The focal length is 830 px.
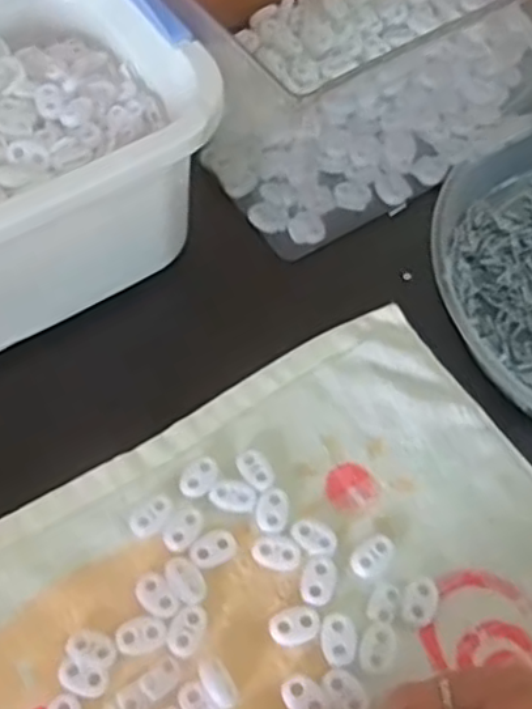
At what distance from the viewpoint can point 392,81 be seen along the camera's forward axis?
0.54m

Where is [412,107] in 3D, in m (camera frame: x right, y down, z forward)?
(0.094, -0.160, 0.532)

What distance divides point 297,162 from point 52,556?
27.4cm

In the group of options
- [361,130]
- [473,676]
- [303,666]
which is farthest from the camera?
[361,130]

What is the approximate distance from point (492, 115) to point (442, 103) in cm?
3.4

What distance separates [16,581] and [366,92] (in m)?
0.36

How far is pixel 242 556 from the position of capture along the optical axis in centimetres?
39.0

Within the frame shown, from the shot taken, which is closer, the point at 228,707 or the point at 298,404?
the point at 228,707

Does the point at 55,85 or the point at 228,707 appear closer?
the point at 228,707

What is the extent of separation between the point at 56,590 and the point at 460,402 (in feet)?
0.72

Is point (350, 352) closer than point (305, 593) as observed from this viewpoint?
No

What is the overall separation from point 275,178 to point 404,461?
191mm

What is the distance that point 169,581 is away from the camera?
14.86 inches

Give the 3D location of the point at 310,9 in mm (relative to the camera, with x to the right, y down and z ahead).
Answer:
(30, -235, 553)

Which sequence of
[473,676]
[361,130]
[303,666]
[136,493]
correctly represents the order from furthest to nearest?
1. [361,130]
2. [136,493]
3. [303,666]
4. [473,676]

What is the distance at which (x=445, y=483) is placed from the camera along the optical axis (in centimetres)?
41.6

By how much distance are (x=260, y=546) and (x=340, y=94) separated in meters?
0.30

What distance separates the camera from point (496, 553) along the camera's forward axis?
398 mm

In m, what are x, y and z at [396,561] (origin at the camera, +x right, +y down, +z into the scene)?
(0.059, 0.094, 0.390)

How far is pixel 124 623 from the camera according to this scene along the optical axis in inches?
14.65

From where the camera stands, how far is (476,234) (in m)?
0.49

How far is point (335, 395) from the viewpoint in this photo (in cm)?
43.6

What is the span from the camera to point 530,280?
477mm
